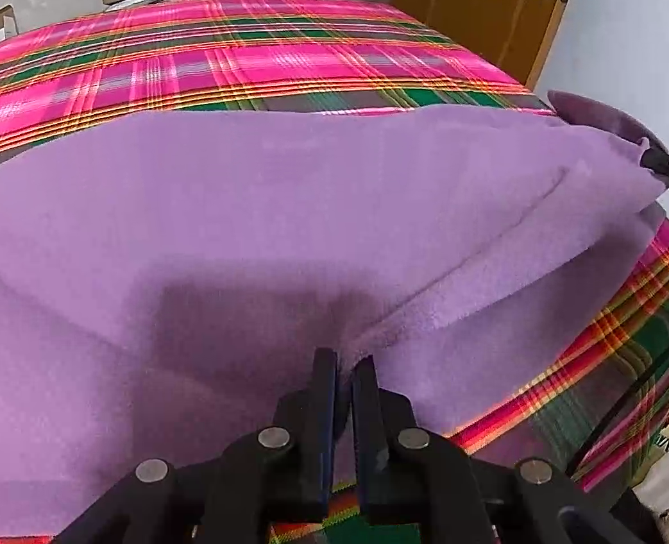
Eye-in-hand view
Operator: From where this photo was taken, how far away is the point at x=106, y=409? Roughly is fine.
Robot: 4in
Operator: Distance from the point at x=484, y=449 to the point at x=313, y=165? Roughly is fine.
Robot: 6in
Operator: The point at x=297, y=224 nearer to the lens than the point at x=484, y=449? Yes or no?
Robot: no
